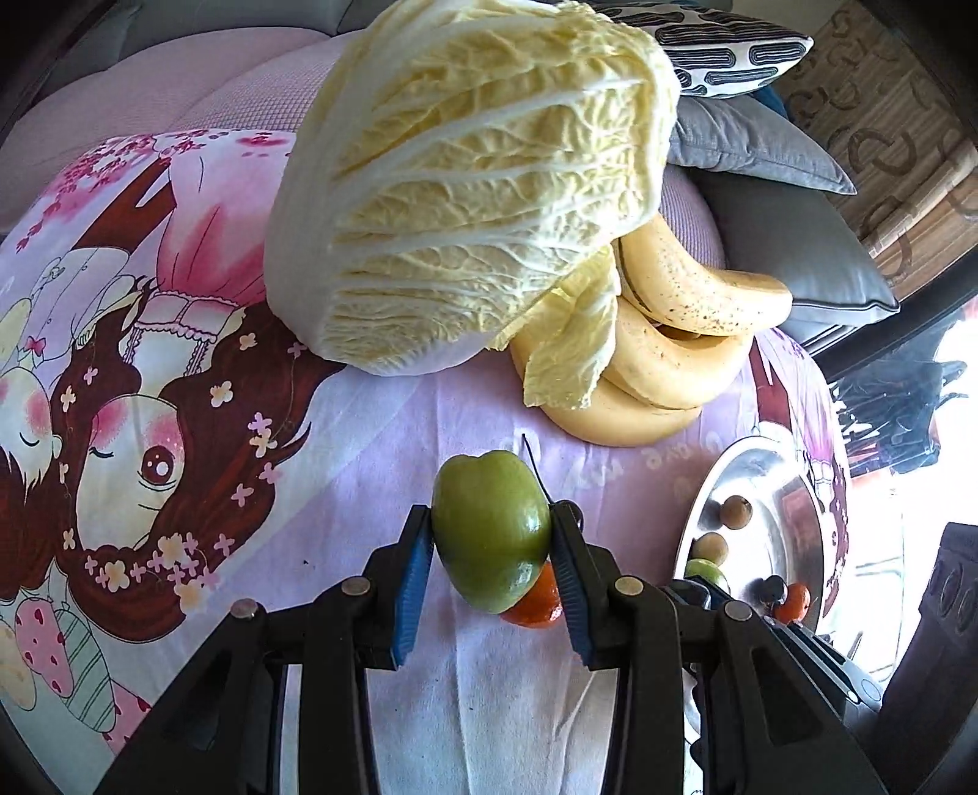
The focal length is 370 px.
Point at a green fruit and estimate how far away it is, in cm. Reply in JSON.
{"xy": [490, 512], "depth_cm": 10.3}
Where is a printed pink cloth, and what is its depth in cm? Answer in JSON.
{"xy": [184, 462], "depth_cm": 13.3}
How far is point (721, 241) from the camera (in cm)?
39.0
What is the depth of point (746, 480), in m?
0.24
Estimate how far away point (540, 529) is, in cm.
10.7
